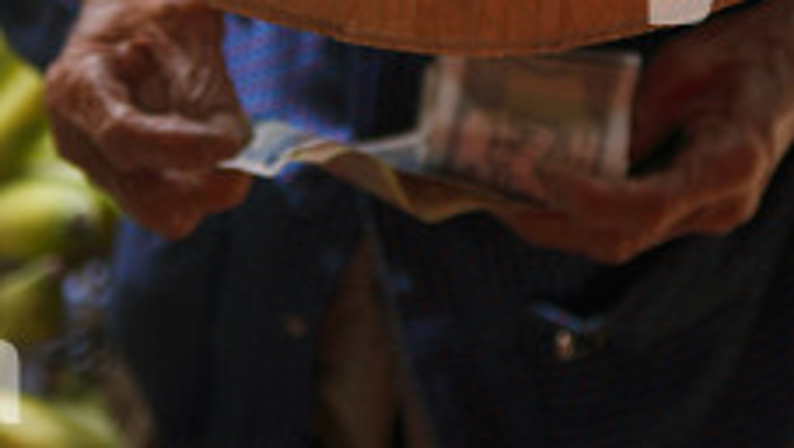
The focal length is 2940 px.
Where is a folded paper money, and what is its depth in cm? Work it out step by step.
Pixel: (477, 134)
Endpoints: (236, 169), (631, 103)
Size in the image = sqrt((631 - 236)^2 + (169 - 103)^2) = 400 px
True size: about 15.0 cm
Distance = focal length * true size / size in the image = 2940 * 15.0 / 400 = 110.2 cm
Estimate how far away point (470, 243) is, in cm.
118.1
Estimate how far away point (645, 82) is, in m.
1.131
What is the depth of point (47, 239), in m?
1.425
